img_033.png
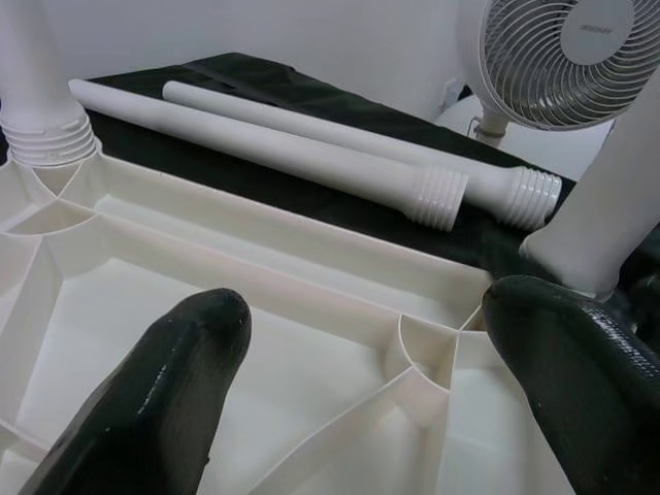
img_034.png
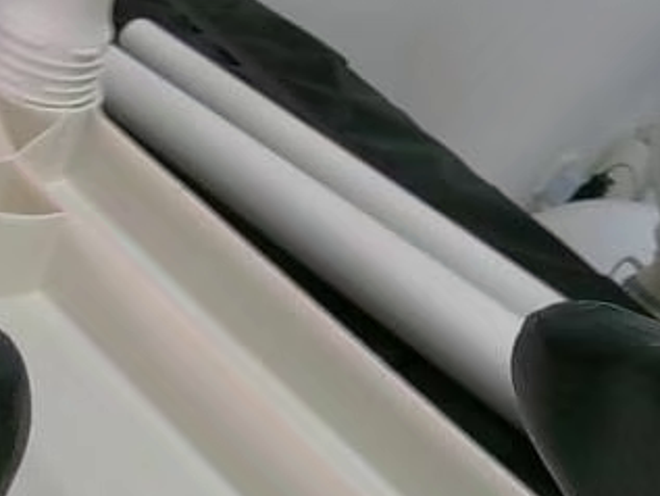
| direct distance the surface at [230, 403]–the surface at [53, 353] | 5.6 cm |
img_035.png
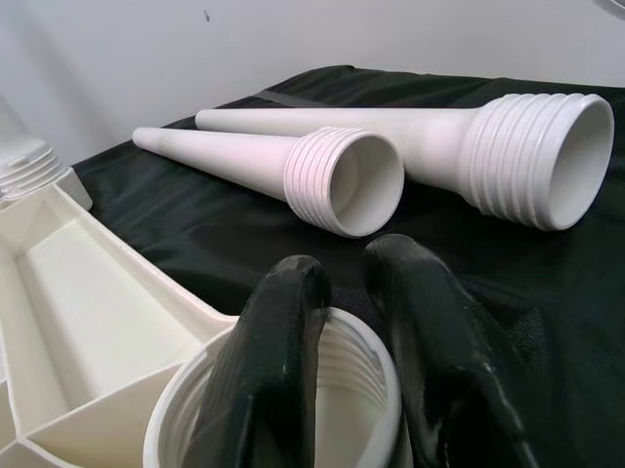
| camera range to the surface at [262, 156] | 22.9 cm |
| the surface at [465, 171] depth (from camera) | 16.4 cm |
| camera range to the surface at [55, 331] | 22.2 cm |
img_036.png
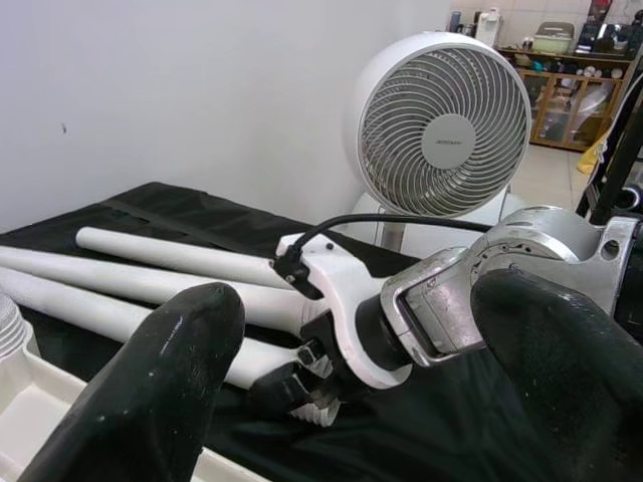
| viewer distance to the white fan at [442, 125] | 59.4 cm |
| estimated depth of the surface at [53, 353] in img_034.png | 24.8 cm |
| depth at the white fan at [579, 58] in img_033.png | 52.7 cm |
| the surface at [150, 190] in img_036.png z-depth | 64.3 cm |
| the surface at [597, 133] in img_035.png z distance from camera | 14.7 cm |
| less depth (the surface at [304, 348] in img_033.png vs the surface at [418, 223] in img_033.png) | the surface at [304, 348] in img_033.png |
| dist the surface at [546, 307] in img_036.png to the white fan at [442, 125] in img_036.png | 56.5 cm |
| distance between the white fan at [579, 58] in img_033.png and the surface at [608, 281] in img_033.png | 42.6 cm |
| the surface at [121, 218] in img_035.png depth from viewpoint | 30.9 cm |
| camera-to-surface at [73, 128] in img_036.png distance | 53.5 cm |
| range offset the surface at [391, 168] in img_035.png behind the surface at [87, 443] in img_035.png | 6.4 cm |
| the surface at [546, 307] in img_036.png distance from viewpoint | 7.8 cm |
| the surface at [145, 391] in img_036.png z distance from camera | 6.1 cm |
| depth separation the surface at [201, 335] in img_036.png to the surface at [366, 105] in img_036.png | 49.1 cm |
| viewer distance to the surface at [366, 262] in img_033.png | 27.4 cm |
